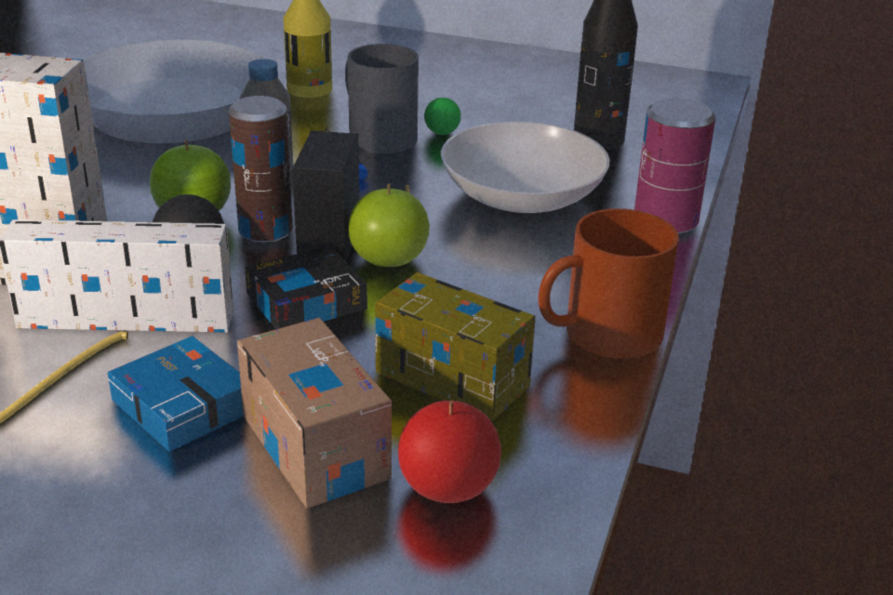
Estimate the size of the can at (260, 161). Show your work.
True size ≈ 14.0 cm
Edges: (257, 95), (264, 242)
Size in the image = sqrt((264 - 257)^2 + (242 - 95)^2) = 147 px
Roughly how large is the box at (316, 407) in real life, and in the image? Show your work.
True size ≈ 13.6 cm
Edges: (288, 326), (347, 493)
Size in the image = sqrt((347 - 288)^2 + (493 - 326)^2) = 177 px
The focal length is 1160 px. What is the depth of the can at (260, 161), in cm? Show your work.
Depth = focal length * true size / size in the image = 1160 * 14.0 / 147 = 110.5 cm
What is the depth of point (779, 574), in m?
1.712
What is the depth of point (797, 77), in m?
3.402
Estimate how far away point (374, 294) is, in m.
1.056
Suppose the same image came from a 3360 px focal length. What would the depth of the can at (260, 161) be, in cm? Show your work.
Depth = focal length * true size / size in the image = 3360 * 14.0 / 147 = 320.0 cm
